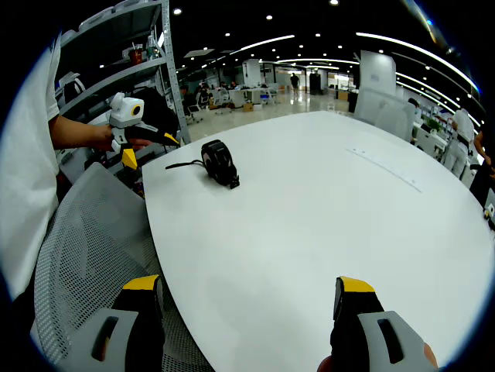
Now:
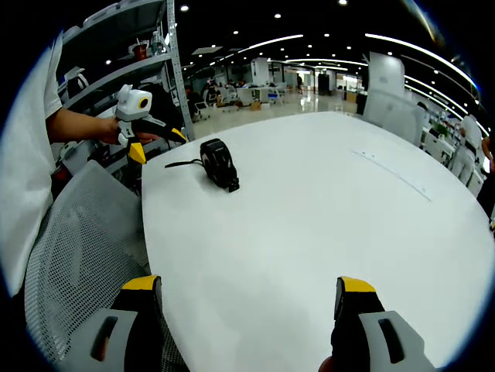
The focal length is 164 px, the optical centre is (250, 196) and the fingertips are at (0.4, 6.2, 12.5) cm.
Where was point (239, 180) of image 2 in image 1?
[239, 178]
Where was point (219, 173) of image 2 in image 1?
[220, 172]
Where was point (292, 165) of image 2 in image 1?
[289, 162]
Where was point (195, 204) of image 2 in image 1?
[196, 204]
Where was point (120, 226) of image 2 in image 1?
[126, 225]
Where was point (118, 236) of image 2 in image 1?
[125, 235]
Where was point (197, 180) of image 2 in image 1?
[199, 180]
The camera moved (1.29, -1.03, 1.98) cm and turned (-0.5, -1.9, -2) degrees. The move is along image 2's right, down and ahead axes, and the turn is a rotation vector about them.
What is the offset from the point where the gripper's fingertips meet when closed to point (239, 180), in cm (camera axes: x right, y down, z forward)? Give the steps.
Same point in image 1: (239, 178)
Lens distortion: small
Corrected for the turn = (239, 178) rotated by (0.5, 1.9, 2) degrees = (245, 176)
Disparity in x = 245 - 239 = 6 px, too small to triangulate
Depth ≈ 32.3 cm
Right of the camera = (x - centre x) × depth / focal length = (239 - 250) × 32.3 / 164 = -2.2 cm
Down from the camera = (y - centre y) × depth / focal length = (180 - 196) × 32.3 / 164 = -3.2 cm
From the fingertips = (right, down, depth) - fingertips = (-2.2, -3.2, 32.3) - (0.4, 6.2, 12.5) = (-2.6, -9.4, 19.8) cm
Between the fingers? no
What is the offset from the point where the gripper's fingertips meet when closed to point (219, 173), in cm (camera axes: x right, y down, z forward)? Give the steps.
Same point in image 1: (220, 172)
Lens distortion: small
Corrected for the turn = (220, 172) rotated by (0.5, 1.9, 2) degrees = (226, 170)
Disparity in x = 226 - 219 = 7 px, too small to triangulate
Depth ≈ 30.8 cm
Right of the camera = (x - centre x) × depth / focal length = (219 - 250) × 30.8 / 164 = -5.8 cm
Down from the camera = (y - centre y) × depth / focal length = (173 - 196) × 30.8 / 164 = -4.3 cm
From the fingertips = (right, down, depth) - fingertips = (-5.8, -4.3, 30.8) - (0.4, 6.2, 12.5) = (-6.2, -10.5, 18.3) cm
Between the fingers? no
